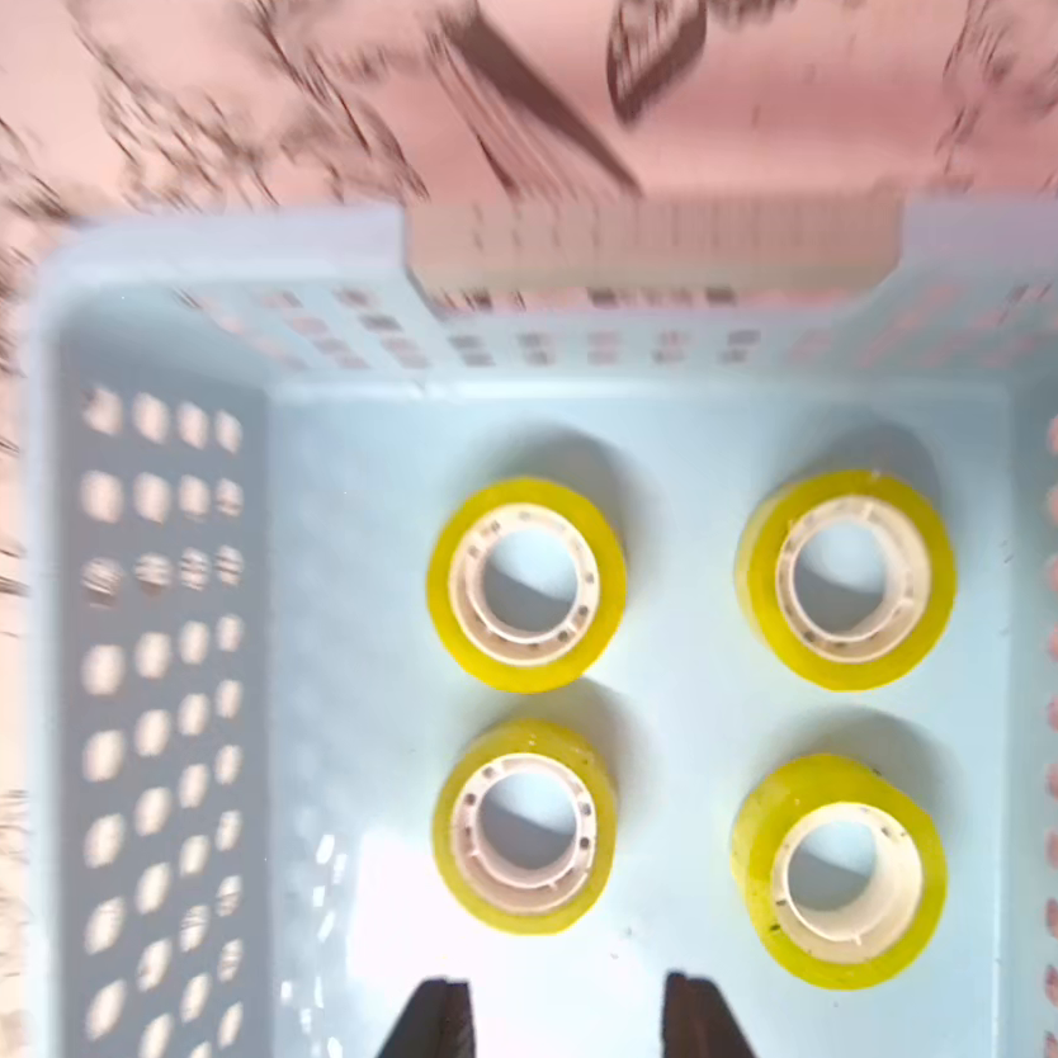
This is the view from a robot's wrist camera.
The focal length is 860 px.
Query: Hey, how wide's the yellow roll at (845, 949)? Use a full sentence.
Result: The yellow roll at (845, 949) has a width of 0.048 m.
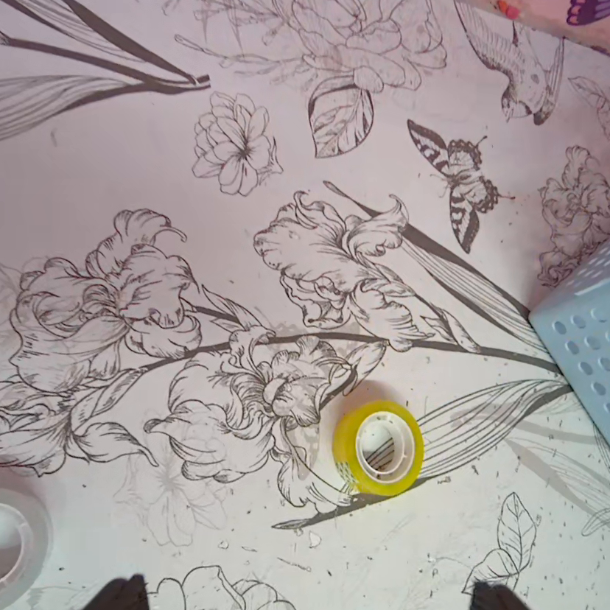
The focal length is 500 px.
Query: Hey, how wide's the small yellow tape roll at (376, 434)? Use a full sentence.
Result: The small yellow tape roll at (376, 434) has a width of 0.051 m.
